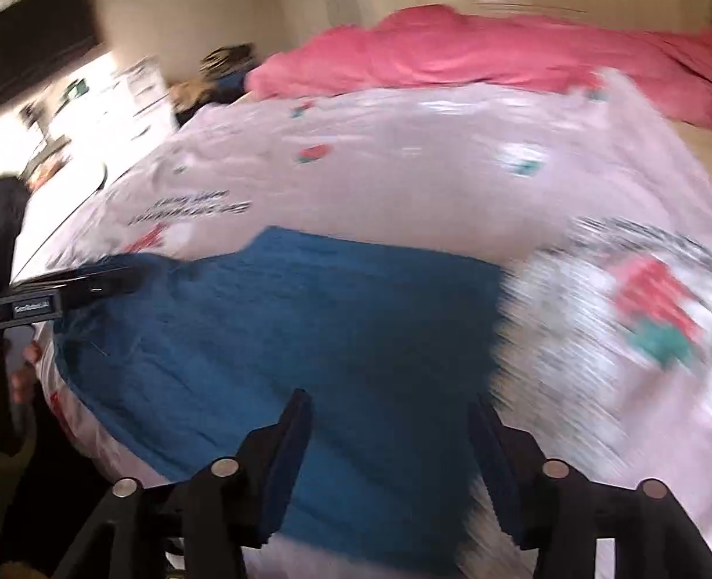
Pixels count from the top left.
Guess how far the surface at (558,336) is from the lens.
195 millimeters
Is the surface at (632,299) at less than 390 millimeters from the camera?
yep
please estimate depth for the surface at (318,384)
210 millimeters
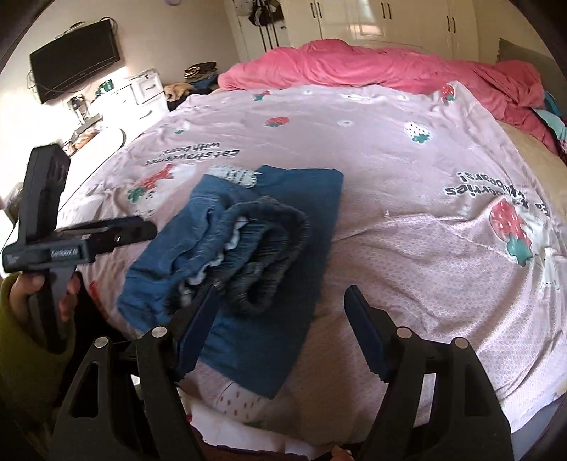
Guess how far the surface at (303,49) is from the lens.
1135 millimeters
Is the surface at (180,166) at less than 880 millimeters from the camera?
yep
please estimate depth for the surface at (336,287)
164 millimeters
